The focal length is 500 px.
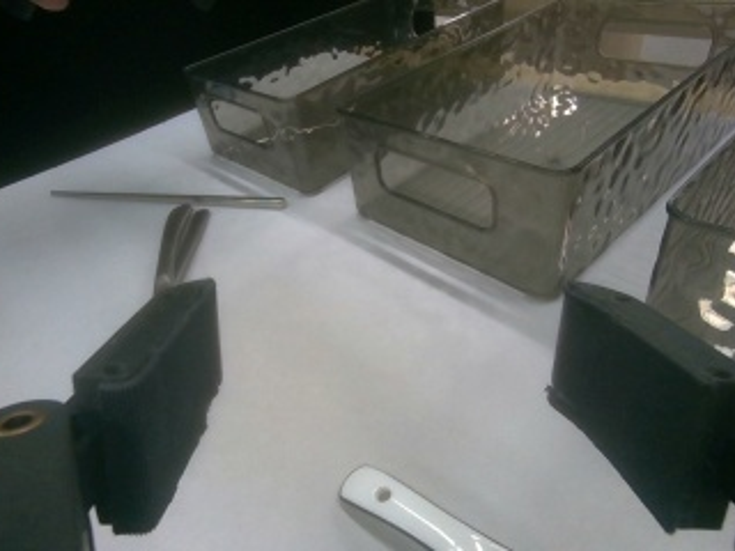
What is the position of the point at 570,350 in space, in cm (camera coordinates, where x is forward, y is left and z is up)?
(9.6, -3.8, -1.4)

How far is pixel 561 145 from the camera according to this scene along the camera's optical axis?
38.3cm

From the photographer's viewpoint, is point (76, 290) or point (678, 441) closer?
point (678, 441)

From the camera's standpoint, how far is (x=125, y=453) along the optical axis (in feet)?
0.213

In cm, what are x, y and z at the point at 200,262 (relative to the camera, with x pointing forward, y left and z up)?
(33.1, 11.2, 0.9)

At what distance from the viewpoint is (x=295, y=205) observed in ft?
1.214

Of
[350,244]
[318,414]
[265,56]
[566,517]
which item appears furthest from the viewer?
[265,56]

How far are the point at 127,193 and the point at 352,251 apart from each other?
225 mm

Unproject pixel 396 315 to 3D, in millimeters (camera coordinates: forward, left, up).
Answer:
(271, -15, -22)

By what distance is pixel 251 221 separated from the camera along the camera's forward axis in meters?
0.362

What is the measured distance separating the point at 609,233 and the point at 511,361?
0.099 meters

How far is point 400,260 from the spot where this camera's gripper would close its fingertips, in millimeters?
194

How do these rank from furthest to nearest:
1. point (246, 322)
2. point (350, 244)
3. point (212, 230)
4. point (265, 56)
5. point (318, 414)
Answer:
1. point (265, 56)
2. point (212, 230)
3. point (350, 244)
4. point (246, 322)
5. point (318, 414)

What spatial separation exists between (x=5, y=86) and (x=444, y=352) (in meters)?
0.725

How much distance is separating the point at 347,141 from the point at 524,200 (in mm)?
125

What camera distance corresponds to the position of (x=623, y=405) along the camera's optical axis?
0.272ft

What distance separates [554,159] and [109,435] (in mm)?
364

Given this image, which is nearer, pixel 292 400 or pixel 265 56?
pixel 292 400

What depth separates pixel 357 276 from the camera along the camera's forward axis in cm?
30.0

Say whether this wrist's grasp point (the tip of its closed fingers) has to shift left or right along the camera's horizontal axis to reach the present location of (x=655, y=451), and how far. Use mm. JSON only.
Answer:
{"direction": "right", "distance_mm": 40}

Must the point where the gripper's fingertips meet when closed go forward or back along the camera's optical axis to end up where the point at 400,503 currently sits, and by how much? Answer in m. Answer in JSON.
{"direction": "forward", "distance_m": 0.068}

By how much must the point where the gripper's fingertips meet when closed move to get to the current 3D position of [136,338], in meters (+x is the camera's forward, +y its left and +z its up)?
(-0.040, 0.038, -0.003)

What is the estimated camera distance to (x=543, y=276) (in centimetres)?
25.4

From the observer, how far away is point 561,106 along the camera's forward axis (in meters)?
0.436

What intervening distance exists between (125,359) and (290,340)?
19.9 centimetres

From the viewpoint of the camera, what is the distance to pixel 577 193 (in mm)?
227

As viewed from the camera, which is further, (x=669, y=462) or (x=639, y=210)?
(x=639, y=210)
